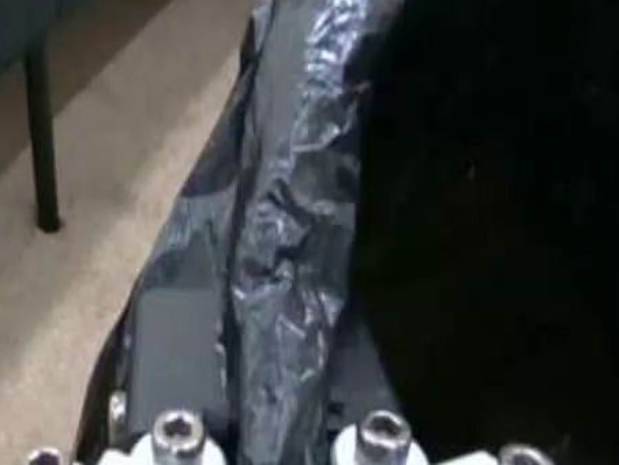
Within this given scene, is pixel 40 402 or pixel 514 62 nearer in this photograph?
pixel 514 62

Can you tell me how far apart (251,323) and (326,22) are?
43mm

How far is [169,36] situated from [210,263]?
39.16 inches

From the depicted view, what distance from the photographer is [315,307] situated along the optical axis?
3.92 inches

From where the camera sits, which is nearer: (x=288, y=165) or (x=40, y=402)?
(x=288, y=165)

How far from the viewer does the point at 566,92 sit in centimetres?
21.1

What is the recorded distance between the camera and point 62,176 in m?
0.782

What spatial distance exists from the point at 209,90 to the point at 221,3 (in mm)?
238

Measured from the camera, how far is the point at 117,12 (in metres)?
1.079

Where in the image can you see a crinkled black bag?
(561,131)

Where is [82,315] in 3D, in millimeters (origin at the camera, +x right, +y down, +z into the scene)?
(-229, 62, 646)

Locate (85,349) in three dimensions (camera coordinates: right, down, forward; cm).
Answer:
(-21.8, 8.5, 62.2)

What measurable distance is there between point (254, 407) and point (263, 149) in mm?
34

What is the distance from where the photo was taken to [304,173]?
4.17 inches

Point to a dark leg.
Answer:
(41,135)

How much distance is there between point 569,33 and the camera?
200mm

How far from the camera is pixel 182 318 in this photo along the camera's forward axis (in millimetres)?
104

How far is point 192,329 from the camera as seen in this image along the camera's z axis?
103mm
